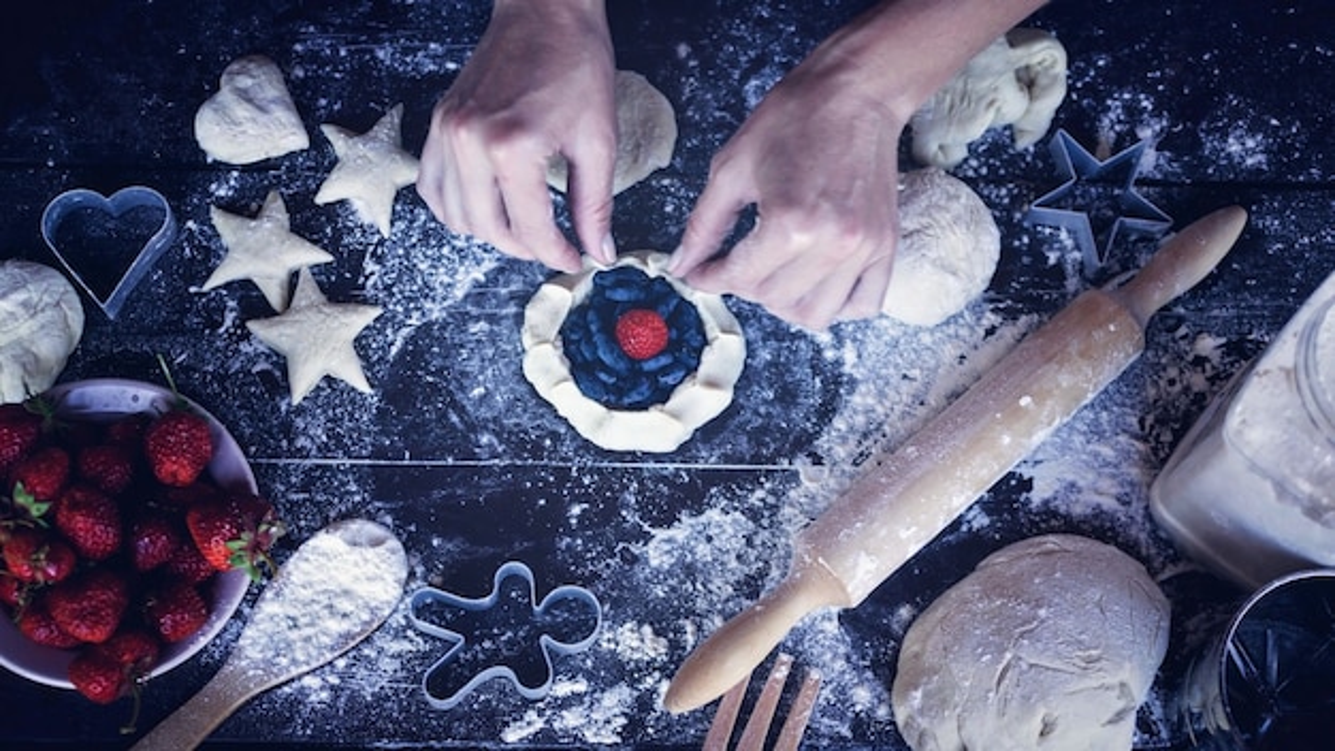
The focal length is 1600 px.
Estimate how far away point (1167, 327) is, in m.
0.864
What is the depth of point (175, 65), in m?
0.894
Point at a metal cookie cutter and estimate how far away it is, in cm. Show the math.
Location: (502, 634)
Opposite edges: (427, 668), (600, 613)
Size in pixels = sqrt((600 - 427)^2 + (668 - 613)^2) = 182 px
Real size ≈ 9.3 cm
Distance from the camera = focal length * real size / size in pixels = 1600 * 9.3 / 182 = 81.8 cm
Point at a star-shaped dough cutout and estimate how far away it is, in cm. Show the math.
Location: (370, 169)
Opposite edges: (361, 216), (395, 105)
Size in pixels = sqrt((395 - 361)^2 + (216 - 105)^2) = 116 px
Real size ≈ 6.3 cm
Distance from the camera = focal length * real size / size in pixels = 1600 * 6.3 / 116 = 86.9 cm
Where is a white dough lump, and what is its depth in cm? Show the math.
Location: (939, 248)
Opposite edges: (926, 325), (950, 176)
Size in pixels = sqrt((950 - 926)^2 + (325 - 176)^2) = 151 px
Real size ≈ 7.9 cm
Distance from the camera = focal length * real size / size in pixels = 1600 * 7.9 / 151 = 83.7 cm
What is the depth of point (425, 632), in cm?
82.3
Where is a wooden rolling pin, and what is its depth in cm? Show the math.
Location: (954, 459)
Opposite edges: (668, 707), (1244, 212)
Size in pixels = sqrt((1244 - 668)^2 + (707 - 212)^2) = 759 px
Real size ≈ 37.7 cm
Distance from the camera = focal length * real size / size in pixels = 1600 * 37.7 / 759 = 79.5 cm
